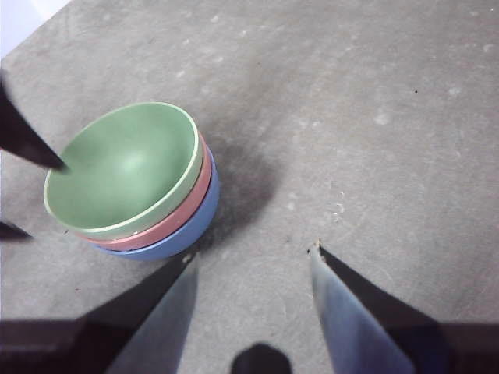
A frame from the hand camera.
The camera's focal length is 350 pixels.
Compared with the jaws, the blue bowl seen at (192,229) is off to the left.
Measured sideways from the fingers, the position of the green bowl seen at (134,161) is 5 inches to the left.
The distance between the lens and the green bowl seen at (134,161) is 16 inches.
Only counting the approach direction, the blue bowl seen at (192,229) is forward of the fingertip plane by 7 inches.
